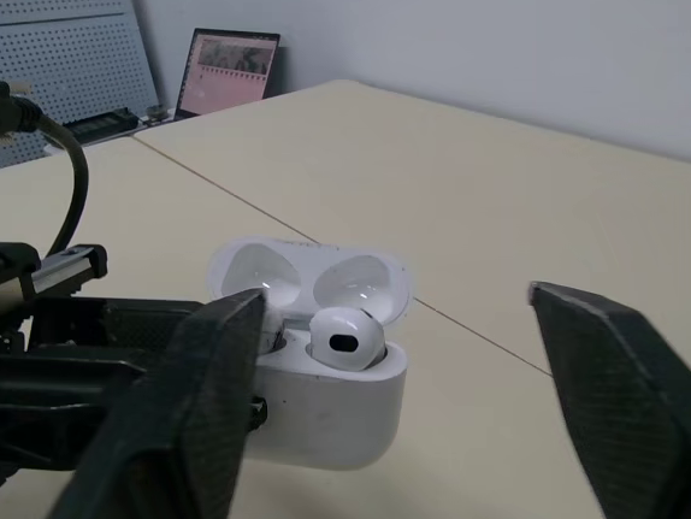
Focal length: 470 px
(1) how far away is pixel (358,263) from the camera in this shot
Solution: 11.1 cm from the camera.
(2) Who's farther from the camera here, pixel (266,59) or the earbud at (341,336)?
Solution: Pixel (266,59) is further.
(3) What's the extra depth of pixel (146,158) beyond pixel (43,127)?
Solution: 44.3 cm, approximately.
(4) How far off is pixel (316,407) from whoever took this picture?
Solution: It's about 10.0 cm away.
